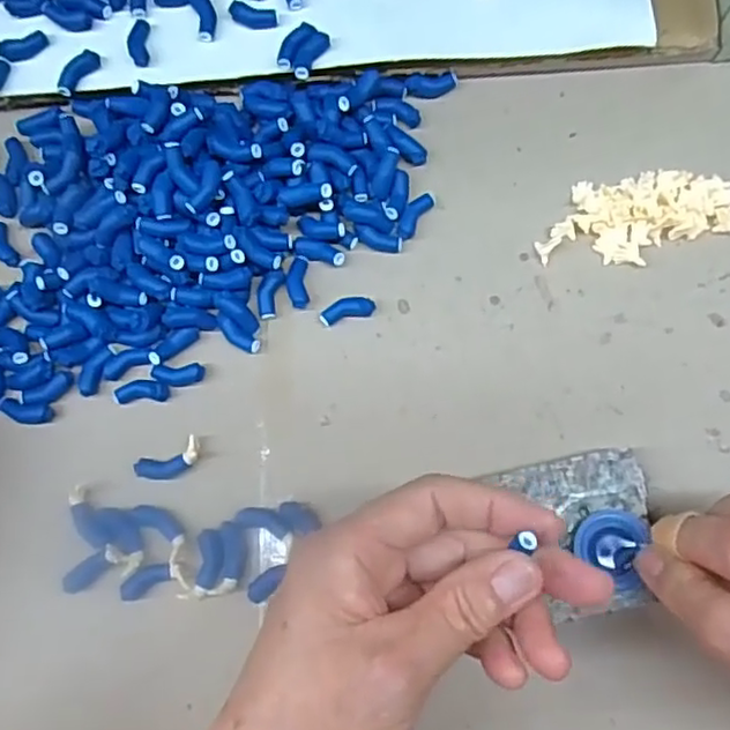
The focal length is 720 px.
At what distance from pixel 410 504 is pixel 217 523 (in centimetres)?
10.7

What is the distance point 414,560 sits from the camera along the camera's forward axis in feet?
0.799

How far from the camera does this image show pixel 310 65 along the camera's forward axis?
0.328 m

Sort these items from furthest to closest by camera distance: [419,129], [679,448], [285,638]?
[419,129], [679,448], [285,638]

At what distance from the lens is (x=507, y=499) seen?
238 millimetres

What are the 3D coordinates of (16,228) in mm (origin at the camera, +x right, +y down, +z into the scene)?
(-166, -65, 343)

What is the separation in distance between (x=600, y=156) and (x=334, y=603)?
0.243m

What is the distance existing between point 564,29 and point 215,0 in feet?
0.541

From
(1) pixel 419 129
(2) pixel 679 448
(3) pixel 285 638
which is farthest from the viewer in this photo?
(1) pixel 419 129

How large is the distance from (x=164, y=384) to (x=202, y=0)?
184 mm

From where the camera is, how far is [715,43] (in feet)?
1.100

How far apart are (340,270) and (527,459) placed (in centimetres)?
11.9

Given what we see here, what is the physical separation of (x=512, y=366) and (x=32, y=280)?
0.715ft

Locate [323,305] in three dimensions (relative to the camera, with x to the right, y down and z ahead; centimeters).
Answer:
(-1.9, -2.7, 32.9)

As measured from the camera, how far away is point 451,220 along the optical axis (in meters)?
0.337

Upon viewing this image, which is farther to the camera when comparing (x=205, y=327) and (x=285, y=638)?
(x=205, y=327)

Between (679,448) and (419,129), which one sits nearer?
(679,448)

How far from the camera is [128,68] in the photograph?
339mm

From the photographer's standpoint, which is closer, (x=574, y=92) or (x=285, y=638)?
(x=285, y=638)

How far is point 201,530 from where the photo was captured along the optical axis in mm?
304

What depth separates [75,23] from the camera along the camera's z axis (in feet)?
1.123

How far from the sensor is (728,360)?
0.317 meters

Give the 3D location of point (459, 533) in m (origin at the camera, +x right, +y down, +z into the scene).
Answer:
(0.032, 0.057, 0.244)
